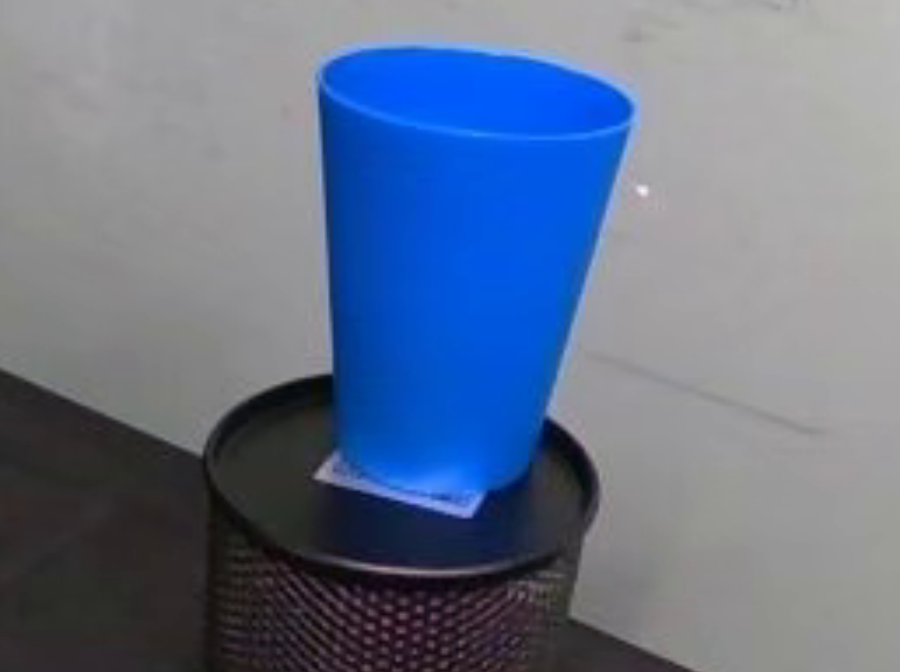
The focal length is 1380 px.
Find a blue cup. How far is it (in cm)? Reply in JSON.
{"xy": [464, 264], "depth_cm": 25.8}
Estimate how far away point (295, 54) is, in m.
0.722
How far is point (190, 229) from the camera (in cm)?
80.9
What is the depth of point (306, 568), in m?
0.262
